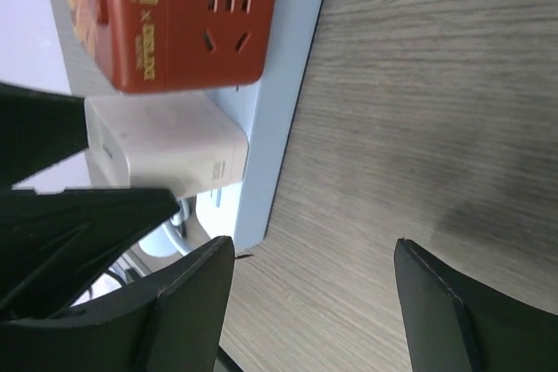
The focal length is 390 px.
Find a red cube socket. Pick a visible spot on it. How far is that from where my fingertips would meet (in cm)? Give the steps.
Where the fingertips would meet: pixel (312, 247), depth ≈ 14.9 cm
Red cube socket: pixel (162, 26), depth ≈ 12.1 cm
Ahead = object depth - fingertip depth = 12.1 - 14.9 = -2.8 cm
Right of the fingertips ≈ -4.7 cm
Down from the fingertips ≈ -7.3 cm
Total distance = √(ahead² + right² + down²) = √((-2.8)² + (-4.7)² + (-7.3)²) = 9.1 cm
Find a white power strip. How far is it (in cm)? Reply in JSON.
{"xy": [235, 211], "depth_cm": 21.6}
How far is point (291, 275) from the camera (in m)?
0.239
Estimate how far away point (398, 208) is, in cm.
16.4
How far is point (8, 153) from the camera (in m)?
0.175
